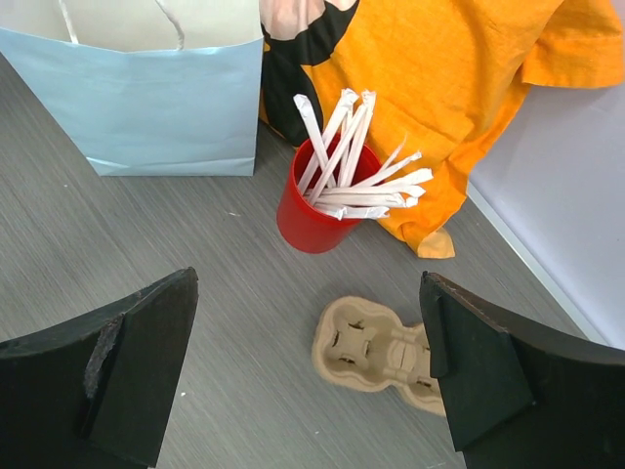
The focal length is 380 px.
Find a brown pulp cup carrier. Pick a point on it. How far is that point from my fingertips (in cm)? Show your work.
Where the fingertips would meet: at (306, 280), depth ≈ 14.9 cm
Brown pulp cup carrier: at (365, 352), depth ≈ 49.5 cm
Forward = object depth − fingertip depth = 49.5 − 14.9 = 34.6 cm
Right of the fingertips ≈ 7.0 cm
Down from the fingertips ≈ 13.5 cm
Straight-line distance = √(forward² + right² + down²) = √(34.6² + 7.0² + 13.5²) = 37.8 cm
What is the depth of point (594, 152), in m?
0.468
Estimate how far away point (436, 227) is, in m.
0.535
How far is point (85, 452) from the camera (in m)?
0.080
